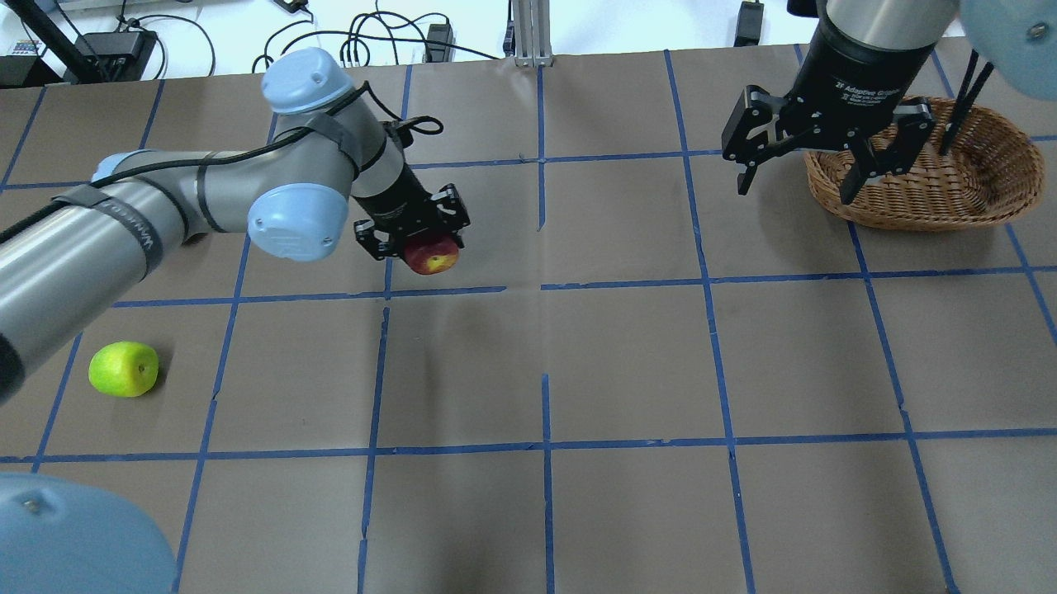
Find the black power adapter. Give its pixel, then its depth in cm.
(750, 22), 115.5 cm
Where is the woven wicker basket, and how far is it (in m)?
(990, 170), 0.906 m
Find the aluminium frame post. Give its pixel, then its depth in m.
(533, 18), 0.971 m
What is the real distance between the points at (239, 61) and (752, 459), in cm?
125.1
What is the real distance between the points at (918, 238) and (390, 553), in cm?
88.7
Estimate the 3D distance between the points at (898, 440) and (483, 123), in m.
0.804
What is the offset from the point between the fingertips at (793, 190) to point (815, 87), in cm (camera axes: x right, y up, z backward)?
-3.7, 5.2, 11.8
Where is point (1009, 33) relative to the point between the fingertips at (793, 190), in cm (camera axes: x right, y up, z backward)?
-4.6, 1.0, 29.7
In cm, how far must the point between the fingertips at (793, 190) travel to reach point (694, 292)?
34.4
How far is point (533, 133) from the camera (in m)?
1.005
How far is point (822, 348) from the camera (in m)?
0.825
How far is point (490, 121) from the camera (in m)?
1.028
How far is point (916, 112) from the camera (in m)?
0.439
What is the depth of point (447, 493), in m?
0.768
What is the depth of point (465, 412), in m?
0.810
